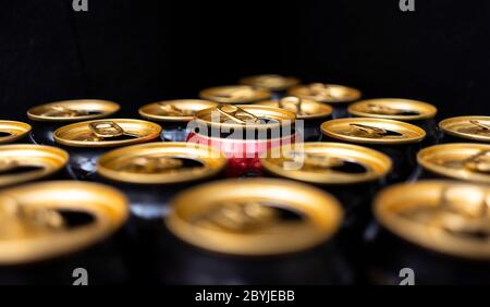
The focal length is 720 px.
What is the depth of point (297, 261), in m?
0.222
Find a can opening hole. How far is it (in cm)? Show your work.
Location: (76, 218)
Endpoints: (57, 210), (94, 220)
Apparent size = √((94 - 57)² + (220 - 210)²) = 38 px
Real size ≈ 1.3 cm
Depth = focal length × real size / apparent size = 720 × 1.3 / 38 = 24.6 cm
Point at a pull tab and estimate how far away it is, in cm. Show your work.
Location: (241, 216)
Endpoints: (199, 218), (278, 215)
Apparent size = √((278 - 199)² + (218 - 215)²) = 79 px
Real size ≈ 2.7 cm
Depth = focal length × real size / apparent size = 720 × 2.7 / 79 = 24.6 cm
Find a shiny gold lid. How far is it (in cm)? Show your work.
Location: (255, 216)
Endpoints: (166, 218), (342, 216)
Apparent size = √((342 - 166)² + (218 - 216)²) = 176 px
Real size ≈ 6.0 cm
Depth = focal length × real size / apparent size = 720 × 6.0 / 176 = 24.5 cm
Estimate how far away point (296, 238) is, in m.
0.220
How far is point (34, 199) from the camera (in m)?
0.256
